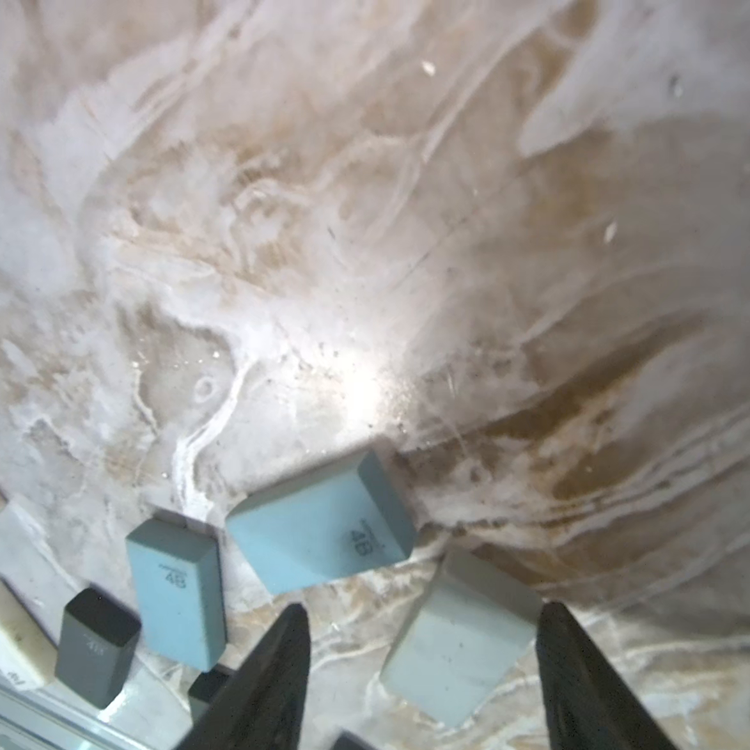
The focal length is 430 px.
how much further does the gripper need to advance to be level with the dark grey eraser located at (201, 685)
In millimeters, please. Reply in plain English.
Along where the gripper points, the separation between its tips and the dark grey eraser located at (201, 685) is 27 millimeters.
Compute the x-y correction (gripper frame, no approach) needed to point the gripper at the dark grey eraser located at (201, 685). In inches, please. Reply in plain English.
To center the dark grey eraser located at (201, 685) on the tool axis, the gripper moves 3.1 inches left and 2.6 inches down.
